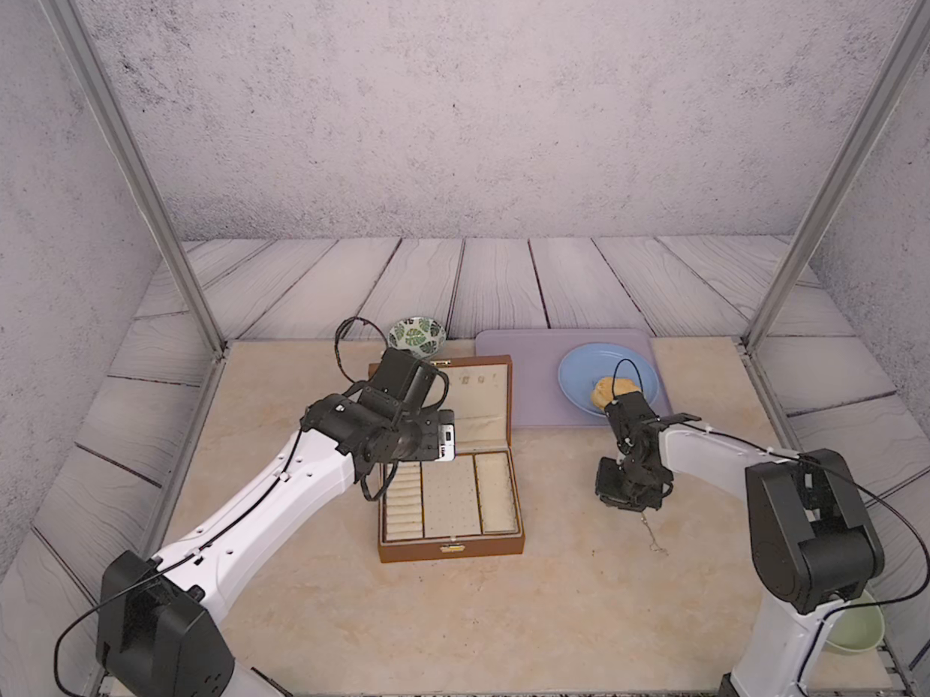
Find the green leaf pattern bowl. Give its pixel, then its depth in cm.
(422, 335), 121.7 cm
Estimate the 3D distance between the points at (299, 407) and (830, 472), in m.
0.894
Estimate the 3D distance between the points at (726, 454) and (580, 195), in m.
0.578
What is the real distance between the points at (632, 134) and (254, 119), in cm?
61.4
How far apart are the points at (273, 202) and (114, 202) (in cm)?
25.1
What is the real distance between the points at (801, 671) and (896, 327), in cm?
57.4
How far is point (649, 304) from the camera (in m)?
1.200
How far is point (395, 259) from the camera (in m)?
1.111
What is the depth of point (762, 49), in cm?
83.8
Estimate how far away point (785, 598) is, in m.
0.523
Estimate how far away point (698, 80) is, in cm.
87.2
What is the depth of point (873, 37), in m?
0.825
